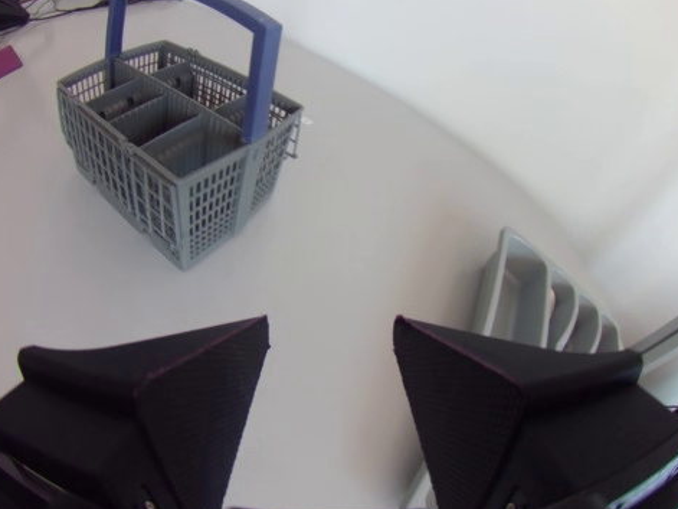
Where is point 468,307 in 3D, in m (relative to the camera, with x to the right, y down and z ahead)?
(0.155, 0.065, 0.368)

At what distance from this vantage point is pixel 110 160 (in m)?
0.221

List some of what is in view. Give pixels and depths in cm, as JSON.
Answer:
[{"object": "organizer", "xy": [536, 304], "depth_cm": 35.2}, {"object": "basket", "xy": [177, 133], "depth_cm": 23.7}]

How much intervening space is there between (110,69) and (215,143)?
176 mm

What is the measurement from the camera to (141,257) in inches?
10.55

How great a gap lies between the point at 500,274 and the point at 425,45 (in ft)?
1.608

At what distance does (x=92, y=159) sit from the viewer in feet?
0.788

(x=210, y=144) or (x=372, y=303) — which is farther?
(x=372, y=303)

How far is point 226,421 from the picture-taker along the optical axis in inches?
3.29

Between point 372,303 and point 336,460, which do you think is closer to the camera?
point 336,460

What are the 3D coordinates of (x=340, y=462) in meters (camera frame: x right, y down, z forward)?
(0.002, 0.169, 0.229)

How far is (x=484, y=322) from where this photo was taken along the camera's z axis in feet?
0.969

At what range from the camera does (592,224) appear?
1.866 ft

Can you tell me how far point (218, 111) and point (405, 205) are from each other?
273mm

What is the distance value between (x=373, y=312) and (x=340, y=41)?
61.6 cm

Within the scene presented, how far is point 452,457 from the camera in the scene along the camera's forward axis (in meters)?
0.071

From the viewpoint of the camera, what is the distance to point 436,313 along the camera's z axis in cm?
34.8

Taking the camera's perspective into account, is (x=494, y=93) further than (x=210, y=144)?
Yes
